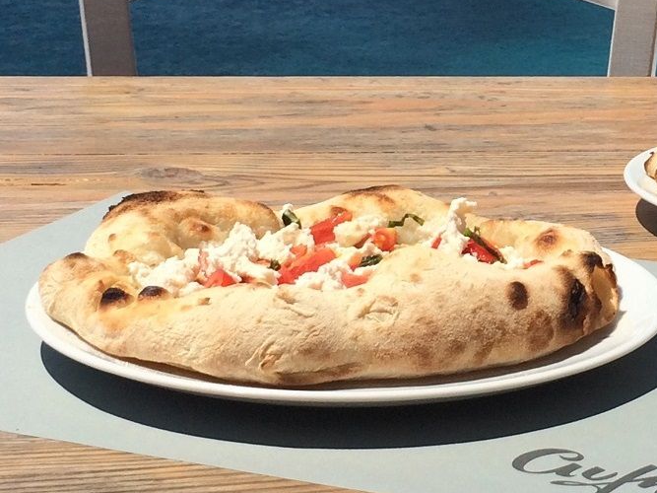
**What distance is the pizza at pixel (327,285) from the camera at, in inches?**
38.8

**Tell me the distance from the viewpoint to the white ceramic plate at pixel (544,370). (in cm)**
98.4

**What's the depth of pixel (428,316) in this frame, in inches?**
38.7

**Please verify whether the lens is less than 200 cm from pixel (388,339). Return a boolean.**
True

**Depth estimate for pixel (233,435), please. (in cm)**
98.1

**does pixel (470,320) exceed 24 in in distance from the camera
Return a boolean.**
True

